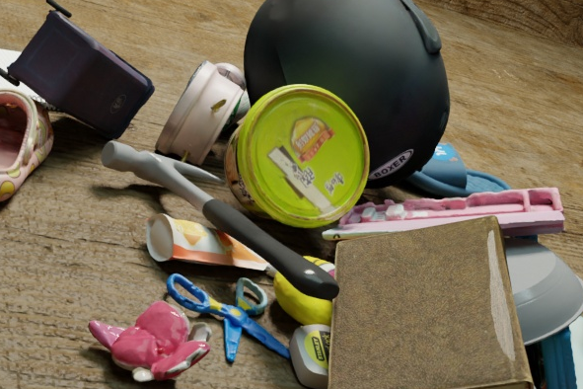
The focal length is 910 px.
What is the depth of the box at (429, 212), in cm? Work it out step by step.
Edges: (324, 231), (563, 217)
Real size parallel to the image plane ≈ 24.7 cm
Size in pixels = sqrt((563 - 324)^2 + (231 - 217)^2) = 239 px
Depth = focal length * real size / size in pixels = 910 * 24.7 / 239 = 94.0 cm
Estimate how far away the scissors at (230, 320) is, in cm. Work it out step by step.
Edges: (168, 277), (289, 356)
Real size parallel to the image plane ≈ 12.2 cm
Size in pixels = sqrt((289 - 168)^2 + (356 - 277)^2) = 145 px
Depth = focal length * real size / size in pixels = 910 * 12.2 / 145 = 76.6 cm
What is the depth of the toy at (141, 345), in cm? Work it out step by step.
Edges: (89, 331), (210, 331)
Real size parallel to the image plane ≈ 8.6 cm
Size in pixels = 210 - 89 = 121 px
Depth = focal length * real size / size in pixels = 910 * 8.6 / 121 = 64.7 cm
